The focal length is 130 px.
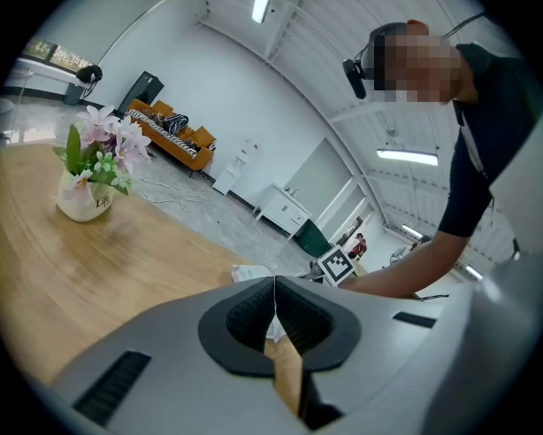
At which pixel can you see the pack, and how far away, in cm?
(250, 273), 32.6 cm

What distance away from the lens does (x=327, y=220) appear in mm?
3741

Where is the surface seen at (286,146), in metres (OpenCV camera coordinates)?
(0.336, -1.553, 2.687)

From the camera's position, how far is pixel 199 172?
2444 mm

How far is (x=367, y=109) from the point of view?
58.91 inches

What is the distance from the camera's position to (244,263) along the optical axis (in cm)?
42.1

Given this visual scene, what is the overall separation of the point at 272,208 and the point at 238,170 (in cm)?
98.3

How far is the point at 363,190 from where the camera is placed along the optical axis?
145.87 inches

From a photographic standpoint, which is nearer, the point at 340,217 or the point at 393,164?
the point at 393,164

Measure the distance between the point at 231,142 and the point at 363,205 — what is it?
4.348 metres

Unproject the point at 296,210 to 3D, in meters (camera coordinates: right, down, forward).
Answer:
(0.532, -0.150, 2.769)

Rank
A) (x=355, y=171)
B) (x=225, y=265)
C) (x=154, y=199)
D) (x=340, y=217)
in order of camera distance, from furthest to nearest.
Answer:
1. (x=340, y=217)
2. (x=355, y=171)
3. (x=154, y=199)
4. (x=225, y=265)

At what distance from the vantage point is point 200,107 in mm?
1935

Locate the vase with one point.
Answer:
[81,205]

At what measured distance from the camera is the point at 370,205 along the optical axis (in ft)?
13.222

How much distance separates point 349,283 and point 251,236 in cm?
165.7

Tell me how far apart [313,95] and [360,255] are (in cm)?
449.2

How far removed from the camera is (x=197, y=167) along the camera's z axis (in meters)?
2.044

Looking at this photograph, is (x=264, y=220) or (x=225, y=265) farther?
(x=264, y=220)
